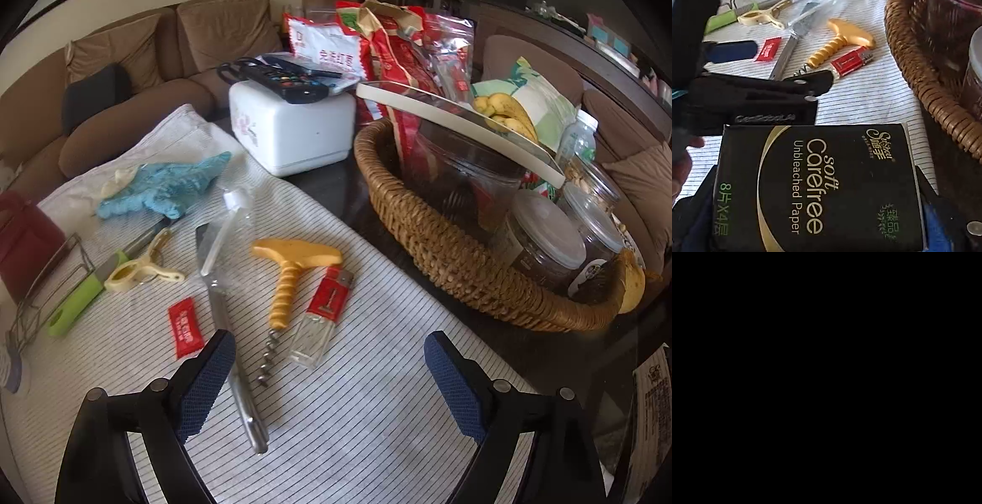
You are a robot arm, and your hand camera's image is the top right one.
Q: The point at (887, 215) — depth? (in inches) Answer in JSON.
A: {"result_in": 3.6}
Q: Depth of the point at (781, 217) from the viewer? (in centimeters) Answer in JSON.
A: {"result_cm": 9.0}
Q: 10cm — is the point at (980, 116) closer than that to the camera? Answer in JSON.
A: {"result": false}
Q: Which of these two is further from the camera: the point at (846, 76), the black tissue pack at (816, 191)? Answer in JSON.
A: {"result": "point at (846, 76)"}
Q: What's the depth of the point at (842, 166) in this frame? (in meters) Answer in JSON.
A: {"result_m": 0.100}
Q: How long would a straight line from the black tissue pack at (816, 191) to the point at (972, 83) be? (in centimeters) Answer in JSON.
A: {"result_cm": 15.8}
